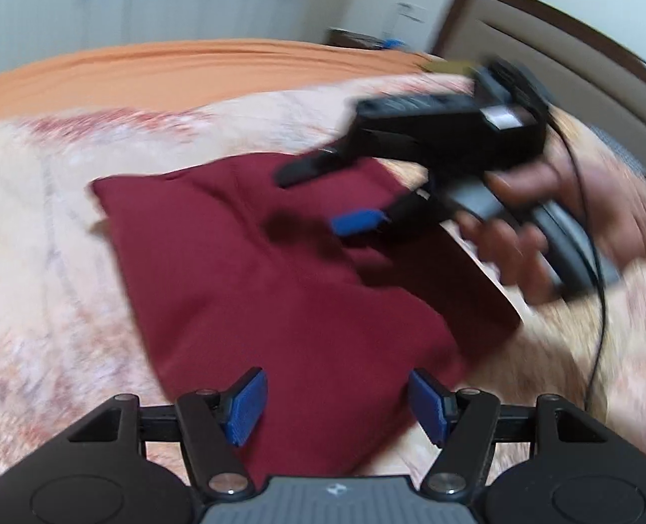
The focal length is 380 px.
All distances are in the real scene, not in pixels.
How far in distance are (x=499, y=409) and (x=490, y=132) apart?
0.201 metres

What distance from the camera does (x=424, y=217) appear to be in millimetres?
296

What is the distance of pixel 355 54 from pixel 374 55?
0.381 feet

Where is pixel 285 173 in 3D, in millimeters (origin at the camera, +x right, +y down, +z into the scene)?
(-26, -62, 253)

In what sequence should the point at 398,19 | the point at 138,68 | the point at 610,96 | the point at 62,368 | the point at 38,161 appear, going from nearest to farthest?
the point at 62,368 < the point at 38,161 < the point at 138,68 < the point at 610,96 < the point at 398,19

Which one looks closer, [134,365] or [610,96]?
[134,365]

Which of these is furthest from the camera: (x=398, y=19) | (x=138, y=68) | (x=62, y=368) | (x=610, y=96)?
(x=398, y=19)

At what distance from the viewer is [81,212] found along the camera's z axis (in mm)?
278

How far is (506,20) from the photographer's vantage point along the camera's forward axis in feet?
4.302

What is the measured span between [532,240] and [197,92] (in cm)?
80.1

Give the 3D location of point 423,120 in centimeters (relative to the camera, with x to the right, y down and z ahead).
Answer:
(6.4, -9.2, 22.1)

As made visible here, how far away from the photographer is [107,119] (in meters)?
0.345

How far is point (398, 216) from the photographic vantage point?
30.1 centimetres

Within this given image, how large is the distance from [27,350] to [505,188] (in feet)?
1.127

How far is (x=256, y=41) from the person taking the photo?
1.165 meters

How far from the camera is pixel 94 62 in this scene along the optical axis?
2.709ft

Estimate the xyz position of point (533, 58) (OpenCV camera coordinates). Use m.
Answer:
(0.920, -0.928, 1.273)

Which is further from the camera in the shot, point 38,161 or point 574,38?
point 574,38

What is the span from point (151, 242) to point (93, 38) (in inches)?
86.56

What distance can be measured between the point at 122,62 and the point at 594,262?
1155 mm

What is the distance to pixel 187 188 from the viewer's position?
306mm

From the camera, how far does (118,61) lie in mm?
844

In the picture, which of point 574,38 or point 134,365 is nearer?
point 134,365
